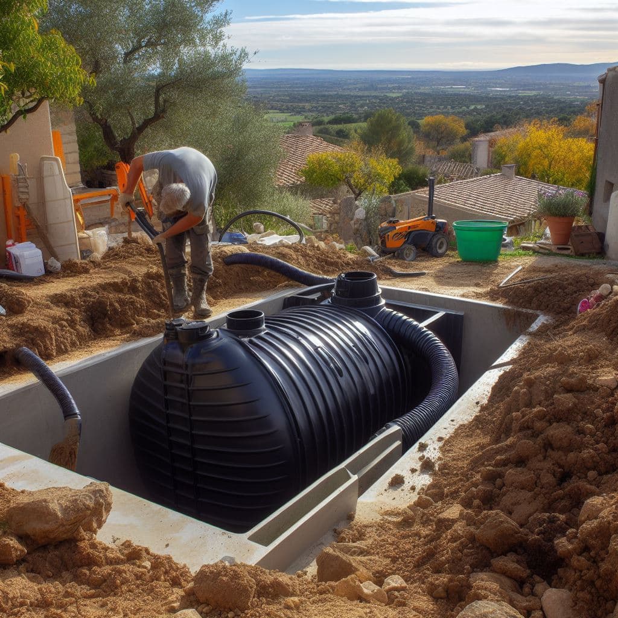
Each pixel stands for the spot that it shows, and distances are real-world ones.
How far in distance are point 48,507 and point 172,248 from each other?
13.8 feet

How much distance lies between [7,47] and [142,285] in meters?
3.11

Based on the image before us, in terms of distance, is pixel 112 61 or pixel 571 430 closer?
pixel 571 430

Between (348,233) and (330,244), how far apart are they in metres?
14.8

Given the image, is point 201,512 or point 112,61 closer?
point 201,512

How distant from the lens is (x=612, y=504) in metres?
2.25

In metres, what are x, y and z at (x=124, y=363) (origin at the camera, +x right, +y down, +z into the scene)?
(-1.67, 0.49, 5.73)

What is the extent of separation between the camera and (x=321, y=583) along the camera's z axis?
2.38m

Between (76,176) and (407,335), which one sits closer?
(407,335)

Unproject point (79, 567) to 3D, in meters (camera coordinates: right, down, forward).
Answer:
(-0.88, 0.99, 2.42)

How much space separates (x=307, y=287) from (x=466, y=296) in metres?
1.94

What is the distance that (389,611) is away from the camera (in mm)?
2203

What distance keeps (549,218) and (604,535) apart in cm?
903

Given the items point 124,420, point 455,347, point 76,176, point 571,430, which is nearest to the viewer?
point 571,430

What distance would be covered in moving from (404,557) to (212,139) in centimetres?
1915

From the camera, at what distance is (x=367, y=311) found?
6.45 meters

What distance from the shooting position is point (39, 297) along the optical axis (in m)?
6.13

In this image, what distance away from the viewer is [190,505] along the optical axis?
489 centimetres

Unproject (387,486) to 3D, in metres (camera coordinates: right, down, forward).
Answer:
(0.44, 0.99, 3.53)

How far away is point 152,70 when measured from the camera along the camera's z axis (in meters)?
19.0

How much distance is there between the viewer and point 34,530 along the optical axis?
2424mm

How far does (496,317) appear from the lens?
732 centimetres

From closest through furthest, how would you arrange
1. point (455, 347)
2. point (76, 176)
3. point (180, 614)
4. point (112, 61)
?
point (180, 614) → point (455, 347) → point (76, 176) → point (112, 61)
